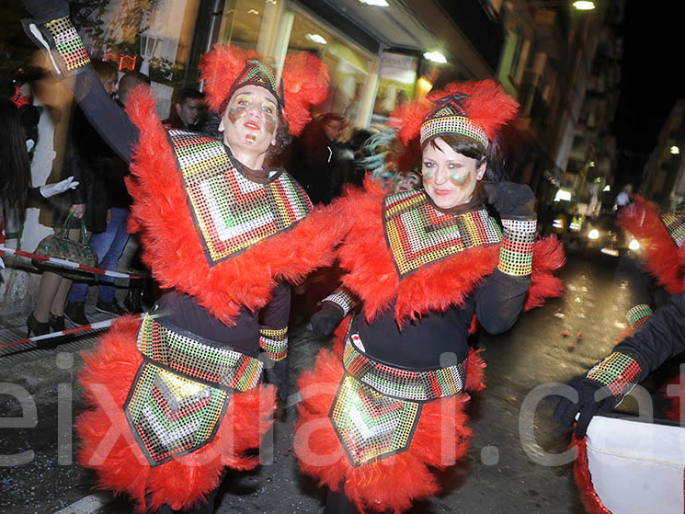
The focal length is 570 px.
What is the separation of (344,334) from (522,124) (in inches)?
916

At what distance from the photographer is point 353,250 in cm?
248

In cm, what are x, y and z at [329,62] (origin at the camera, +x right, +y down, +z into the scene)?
(-24, -365, 1079)

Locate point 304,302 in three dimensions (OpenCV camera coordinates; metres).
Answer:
(-0.43, 0.51, 6.52)

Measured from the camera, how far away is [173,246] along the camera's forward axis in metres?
2.14

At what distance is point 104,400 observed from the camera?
2212 millimetres

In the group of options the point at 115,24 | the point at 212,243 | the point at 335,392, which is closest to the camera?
the point at 212,243

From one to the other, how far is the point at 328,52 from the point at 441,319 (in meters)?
9.26

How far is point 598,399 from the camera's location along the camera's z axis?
80.0 inches

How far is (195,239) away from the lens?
2.12 m

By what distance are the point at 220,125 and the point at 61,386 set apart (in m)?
2.84

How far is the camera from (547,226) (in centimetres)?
2343

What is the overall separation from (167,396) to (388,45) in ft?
40.5

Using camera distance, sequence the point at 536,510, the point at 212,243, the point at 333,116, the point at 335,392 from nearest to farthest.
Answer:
the point at 212,243 → the point at 335,392 → the point at 536,510 → the point at 333,116

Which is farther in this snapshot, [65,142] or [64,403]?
[65,142]

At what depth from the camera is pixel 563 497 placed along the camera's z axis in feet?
13.6

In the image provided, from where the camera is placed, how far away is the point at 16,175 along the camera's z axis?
3.55 metres

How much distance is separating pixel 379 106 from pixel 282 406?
9.98 m

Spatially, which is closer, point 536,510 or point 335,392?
point 335,392

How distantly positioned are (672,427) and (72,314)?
5155 millimetres

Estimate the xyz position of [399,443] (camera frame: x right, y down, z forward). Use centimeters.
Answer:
(24, 78, 239)

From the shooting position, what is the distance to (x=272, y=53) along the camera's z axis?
9116mm

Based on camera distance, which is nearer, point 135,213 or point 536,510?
point 135,213
